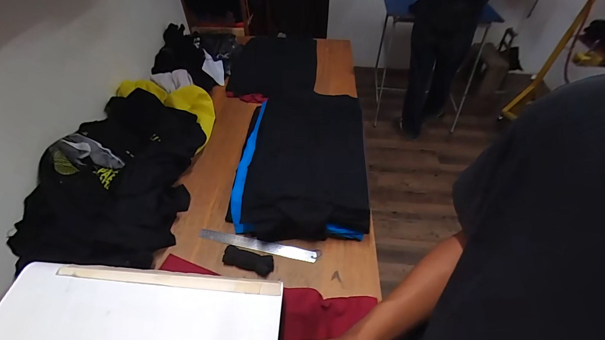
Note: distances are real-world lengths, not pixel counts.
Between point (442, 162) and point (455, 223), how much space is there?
0.489m

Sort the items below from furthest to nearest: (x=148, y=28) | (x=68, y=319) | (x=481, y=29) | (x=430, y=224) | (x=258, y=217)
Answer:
(x=481, y=29) → (x=430, y=224) → (x=148, y=28) → (x=258, y=217) → (x=68, y=319)

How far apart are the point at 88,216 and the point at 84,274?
21.2 centimetres

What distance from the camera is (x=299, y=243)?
0.798m

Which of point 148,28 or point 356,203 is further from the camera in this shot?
point 148,28

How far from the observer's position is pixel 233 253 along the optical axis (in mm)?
761

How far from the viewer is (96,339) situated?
50.1 centimetres

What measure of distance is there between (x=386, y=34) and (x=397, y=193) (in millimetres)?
1542

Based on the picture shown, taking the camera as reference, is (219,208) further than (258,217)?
Yes

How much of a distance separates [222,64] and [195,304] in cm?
104.0

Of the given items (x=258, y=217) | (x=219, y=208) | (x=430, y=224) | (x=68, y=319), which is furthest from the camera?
(x=430, y=224)

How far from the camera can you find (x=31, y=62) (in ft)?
3.936

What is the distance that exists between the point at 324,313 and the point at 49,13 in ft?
5.365

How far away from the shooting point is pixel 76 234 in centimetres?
72.6

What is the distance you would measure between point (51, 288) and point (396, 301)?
1.983ft

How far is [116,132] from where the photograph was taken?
0.933 metres

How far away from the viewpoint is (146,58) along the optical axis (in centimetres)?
135.8

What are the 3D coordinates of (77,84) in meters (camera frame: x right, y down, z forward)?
(-0.967, -0.367, 1.266)

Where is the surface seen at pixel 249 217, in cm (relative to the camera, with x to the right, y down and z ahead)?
(-13.7, 12.3, 75.5)

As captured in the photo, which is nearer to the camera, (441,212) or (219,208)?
(219,208)

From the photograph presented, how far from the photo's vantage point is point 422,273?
0.427 metres

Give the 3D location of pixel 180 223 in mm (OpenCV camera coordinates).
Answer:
(-351, 154, 842)

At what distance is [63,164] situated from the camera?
30.30 inches
